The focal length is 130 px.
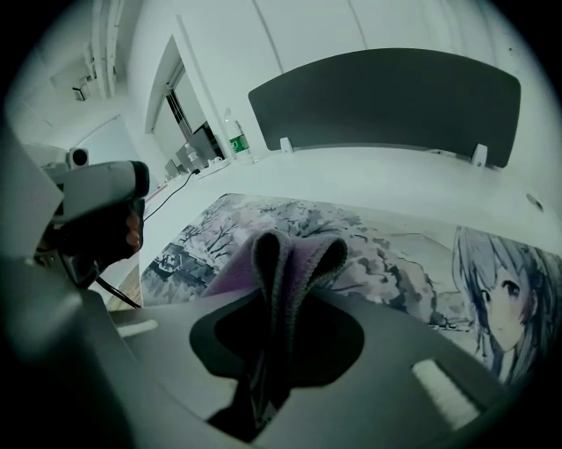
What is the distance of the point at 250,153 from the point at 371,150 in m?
0.409

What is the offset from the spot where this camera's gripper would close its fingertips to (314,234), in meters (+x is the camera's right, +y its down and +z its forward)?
(0.048, -0.035, 0.050)

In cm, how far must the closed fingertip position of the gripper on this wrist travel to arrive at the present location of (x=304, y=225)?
8.8

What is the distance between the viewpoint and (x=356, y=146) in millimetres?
335

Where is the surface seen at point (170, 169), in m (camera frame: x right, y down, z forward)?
(-1.597, -0.728, 1.528)

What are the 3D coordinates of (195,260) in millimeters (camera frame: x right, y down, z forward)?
(-137, 64, 186)

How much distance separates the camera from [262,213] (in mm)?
222

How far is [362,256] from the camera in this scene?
0.382 feet

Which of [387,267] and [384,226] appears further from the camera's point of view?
[384,226]

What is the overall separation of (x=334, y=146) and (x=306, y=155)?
9.6 centimetres

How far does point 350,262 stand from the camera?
0.382 feet

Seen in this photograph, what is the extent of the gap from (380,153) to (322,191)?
22.6cm

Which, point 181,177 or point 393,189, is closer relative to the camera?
point 393,189

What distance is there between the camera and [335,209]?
17.6 centimetres

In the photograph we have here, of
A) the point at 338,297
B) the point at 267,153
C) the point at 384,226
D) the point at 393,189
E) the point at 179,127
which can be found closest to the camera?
the point at 338,297

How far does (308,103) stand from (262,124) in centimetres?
19.2

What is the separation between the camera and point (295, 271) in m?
0.077

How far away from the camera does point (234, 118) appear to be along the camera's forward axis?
0.395m

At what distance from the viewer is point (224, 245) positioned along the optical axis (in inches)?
7.53

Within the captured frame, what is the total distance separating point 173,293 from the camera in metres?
0.147

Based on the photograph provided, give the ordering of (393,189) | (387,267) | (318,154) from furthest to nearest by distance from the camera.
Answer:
(318,154)
(393,189)
(387,267)

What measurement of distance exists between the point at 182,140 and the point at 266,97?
1.576 metres

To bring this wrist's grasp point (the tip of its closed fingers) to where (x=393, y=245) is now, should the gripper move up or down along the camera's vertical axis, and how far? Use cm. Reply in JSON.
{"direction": "up", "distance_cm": 2.7}

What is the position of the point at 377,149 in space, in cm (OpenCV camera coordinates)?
(26.2, -19.2, 29.1)

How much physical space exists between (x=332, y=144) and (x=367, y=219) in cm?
32.0

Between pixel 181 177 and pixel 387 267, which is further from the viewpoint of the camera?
pixel 181 177

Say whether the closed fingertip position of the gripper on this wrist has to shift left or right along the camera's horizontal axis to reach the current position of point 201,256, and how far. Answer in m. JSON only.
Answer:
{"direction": "left", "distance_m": 0.119}
